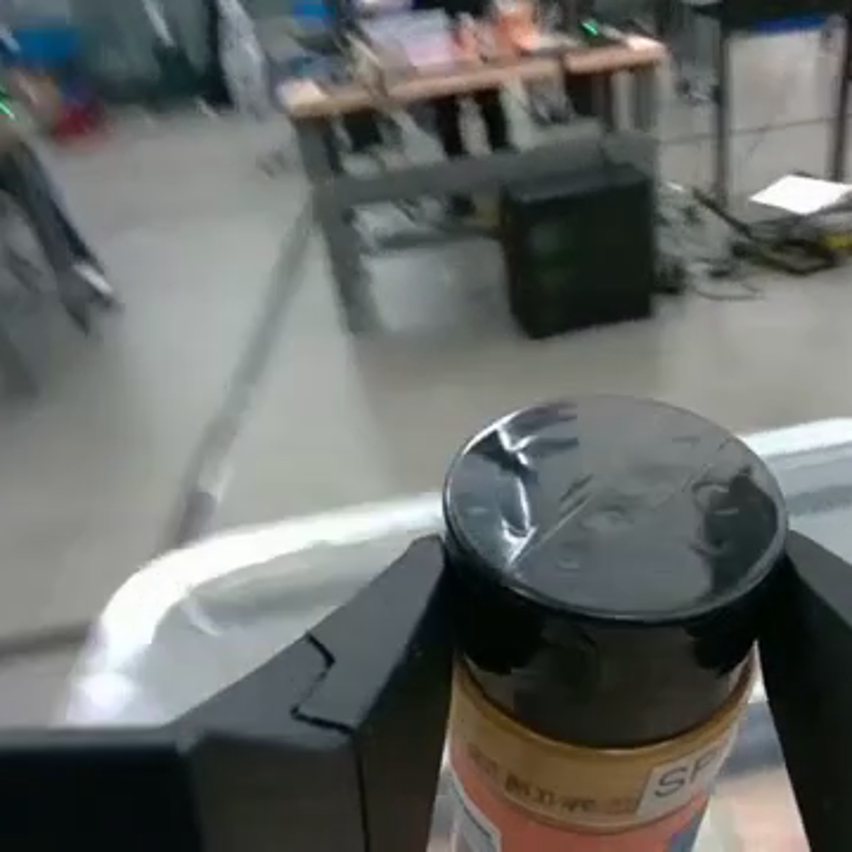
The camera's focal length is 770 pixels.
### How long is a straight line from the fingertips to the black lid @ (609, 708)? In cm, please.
2.5 centimeters from the fingertips.

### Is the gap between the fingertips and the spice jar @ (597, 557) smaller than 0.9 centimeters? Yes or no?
no

